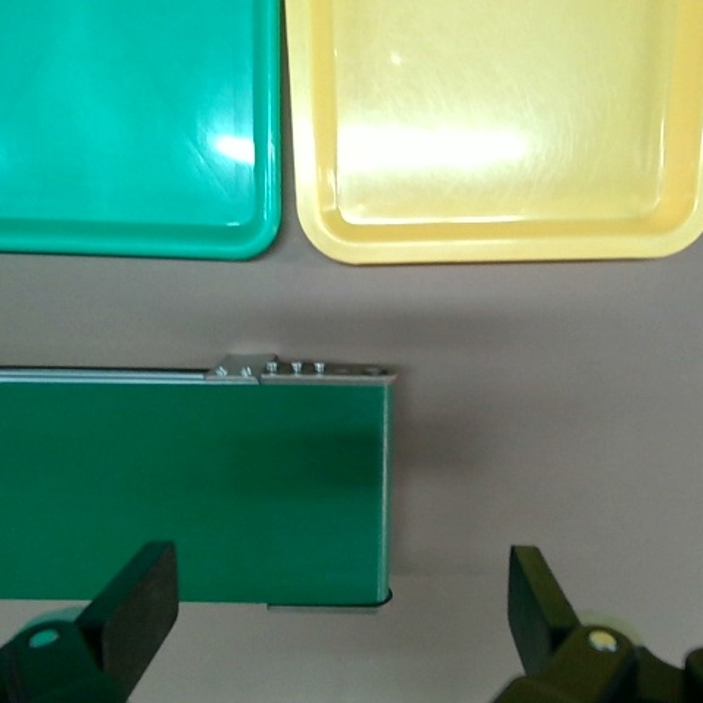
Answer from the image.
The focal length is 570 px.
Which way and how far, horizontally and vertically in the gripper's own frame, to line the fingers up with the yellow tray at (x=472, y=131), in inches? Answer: 2.7 in to the right, 7.1 in up
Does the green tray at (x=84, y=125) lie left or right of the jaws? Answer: Left
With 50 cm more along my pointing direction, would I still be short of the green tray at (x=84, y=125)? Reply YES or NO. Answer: NO
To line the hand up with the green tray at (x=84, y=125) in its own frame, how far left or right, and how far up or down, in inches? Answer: 7.3 in to the left, 7.3 in up
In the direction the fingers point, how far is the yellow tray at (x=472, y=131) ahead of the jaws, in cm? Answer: Approx. 22.9 cm
